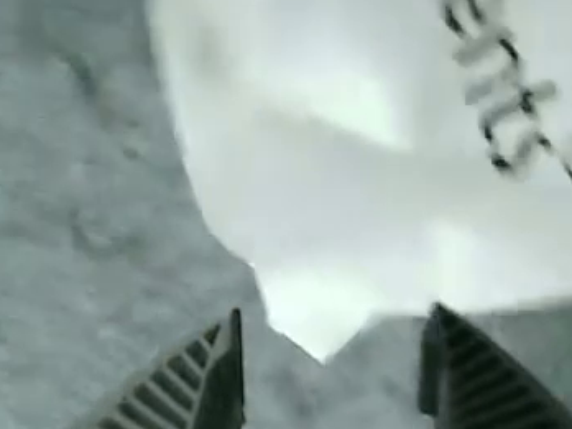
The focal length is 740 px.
Query: Which is nearer in depth, the point at (173, 342) or the point at (178, 69)?
[A] the point at (178, 69) [B] the point at (173, 342)
Result: A
Query: I need to know which is nearer the camera, the point at (30, 35) or the point at (350, 257).
[A] the point at (350, 257) [B] the point at (30, 35)
Result: B
Query: how far away is the point at (207, 291) from the camera in this shot
[A] 58 millimeters [B] 33 millimeters [C] 177 millimeters [D] 101 millimeters
Result: C
Query: Camera-to-point at (2, 130) range?
[A] 77 millimeters [B] 306 millimeters [C] 154 millimeters
Result: C
Query: If I'm looking through this camera, how far away is the point at (393, 89)?
[A] 77 millimeters [B] 639 millimeters [C] 316 millimeters [D] 156 millimeters
Result: D
